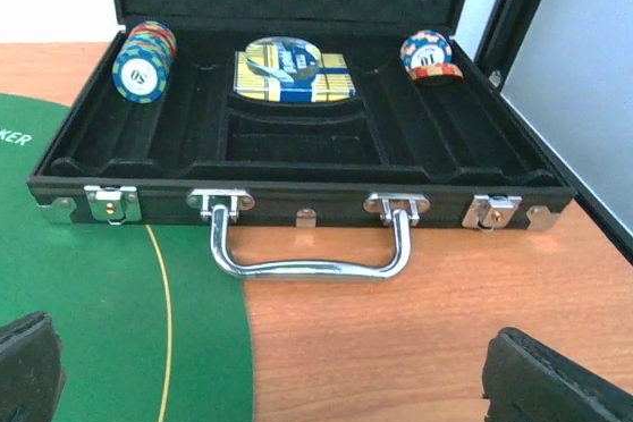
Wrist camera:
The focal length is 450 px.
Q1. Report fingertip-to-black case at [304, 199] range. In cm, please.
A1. 14.9 cm

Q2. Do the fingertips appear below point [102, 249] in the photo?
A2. yes

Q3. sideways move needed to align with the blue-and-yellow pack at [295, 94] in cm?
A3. right 1.3 cm

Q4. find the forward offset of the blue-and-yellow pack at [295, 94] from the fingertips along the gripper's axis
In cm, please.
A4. 25.8 cm

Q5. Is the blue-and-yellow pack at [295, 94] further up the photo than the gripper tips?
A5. yes

